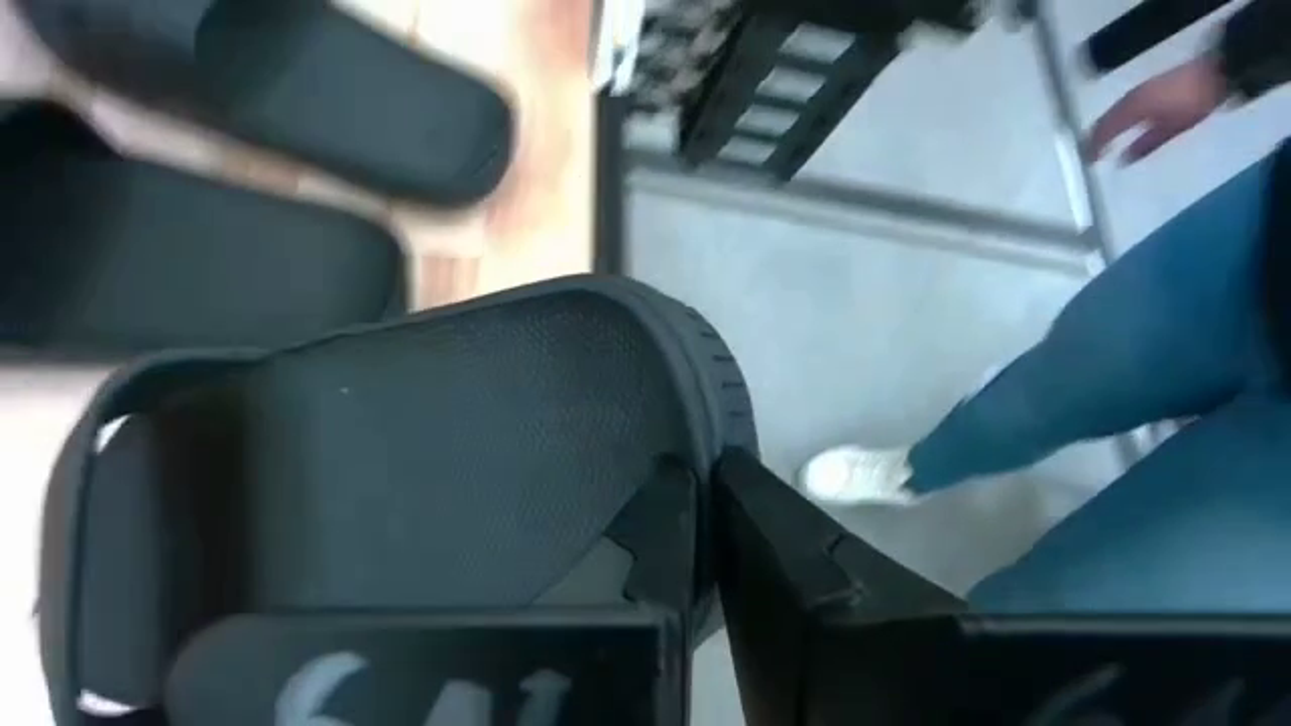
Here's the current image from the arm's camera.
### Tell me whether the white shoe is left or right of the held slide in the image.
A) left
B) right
B)

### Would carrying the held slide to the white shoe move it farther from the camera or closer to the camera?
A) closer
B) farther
B)

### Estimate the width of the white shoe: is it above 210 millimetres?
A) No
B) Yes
A)

